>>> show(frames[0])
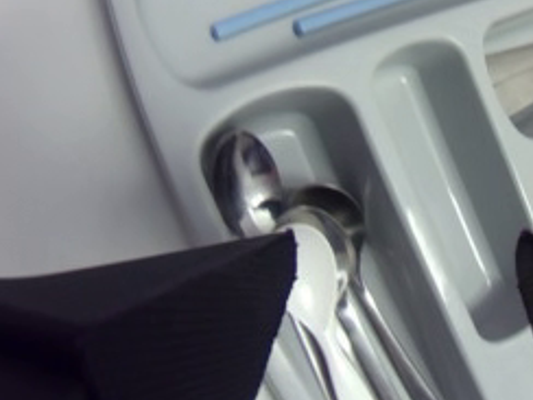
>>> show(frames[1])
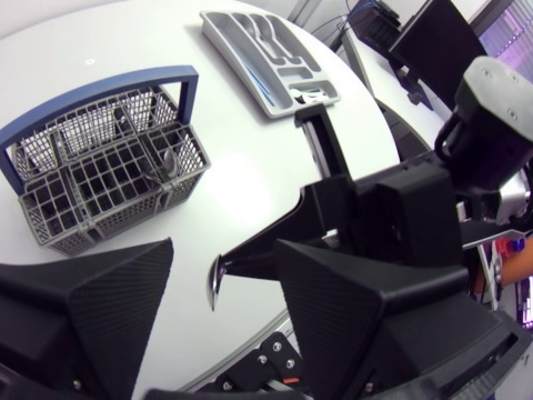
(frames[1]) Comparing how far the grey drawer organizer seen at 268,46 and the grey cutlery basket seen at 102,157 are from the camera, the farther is the grey drawer organizer.
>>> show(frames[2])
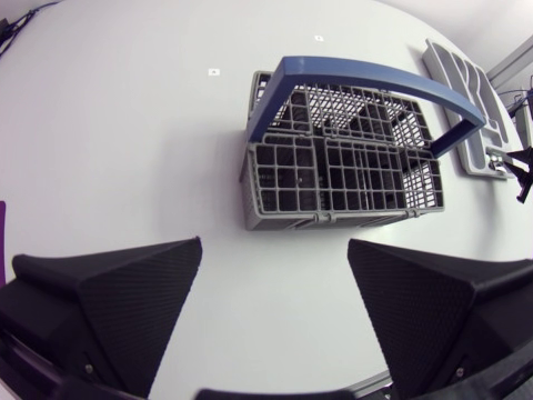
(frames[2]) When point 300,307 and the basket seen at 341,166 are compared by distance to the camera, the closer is the basket seen at 341,166.
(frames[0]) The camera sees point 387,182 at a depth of 17cm.
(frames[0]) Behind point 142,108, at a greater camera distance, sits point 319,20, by 4cm.
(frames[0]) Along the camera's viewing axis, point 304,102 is 18cm out.
